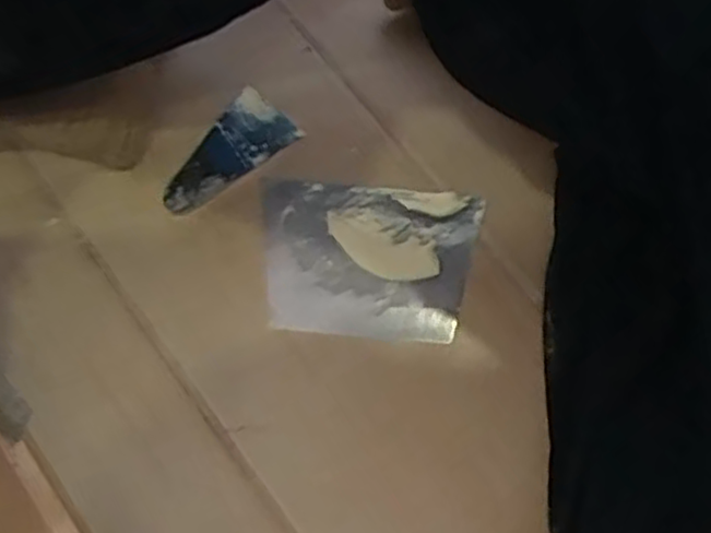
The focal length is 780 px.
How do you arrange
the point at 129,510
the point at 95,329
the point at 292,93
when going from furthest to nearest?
the point at 292,93 > the point at 95,329 > the point at 129,510

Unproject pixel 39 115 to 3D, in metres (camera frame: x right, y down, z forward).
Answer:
(-0.190, -0.092, 0.482)

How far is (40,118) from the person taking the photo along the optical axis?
483 mm

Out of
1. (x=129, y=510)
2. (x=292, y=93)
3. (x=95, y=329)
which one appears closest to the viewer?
(x=129, y=510)

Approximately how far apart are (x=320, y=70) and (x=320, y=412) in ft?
0.761

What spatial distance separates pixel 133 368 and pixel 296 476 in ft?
0.384

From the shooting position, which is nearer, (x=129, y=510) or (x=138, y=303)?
(x=129, y=510)

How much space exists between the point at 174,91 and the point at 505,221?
23.4 cm

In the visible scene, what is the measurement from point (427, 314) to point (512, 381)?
0.219ft

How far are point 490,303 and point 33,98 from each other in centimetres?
30.2

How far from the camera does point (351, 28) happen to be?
21.13 inches

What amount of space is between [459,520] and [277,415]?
0.122 metres

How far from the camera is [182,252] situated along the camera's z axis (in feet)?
1.625

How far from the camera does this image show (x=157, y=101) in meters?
0.513

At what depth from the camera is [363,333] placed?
18.99 inches

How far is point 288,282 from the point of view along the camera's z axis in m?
0.491

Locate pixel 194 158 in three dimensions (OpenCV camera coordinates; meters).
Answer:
(-0.105, -0.071, 0.518)

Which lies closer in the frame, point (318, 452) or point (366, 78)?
point (318, 452)

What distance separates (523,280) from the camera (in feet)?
1.615

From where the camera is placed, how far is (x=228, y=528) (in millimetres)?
442

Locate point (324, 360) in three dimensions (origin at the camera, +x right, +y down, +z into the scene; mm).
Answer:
(-18, 57, 476)

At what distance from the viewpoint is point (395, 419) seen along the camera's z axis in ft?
1.535

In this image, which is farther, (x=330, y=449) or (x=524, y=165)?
(x=524, y=165)
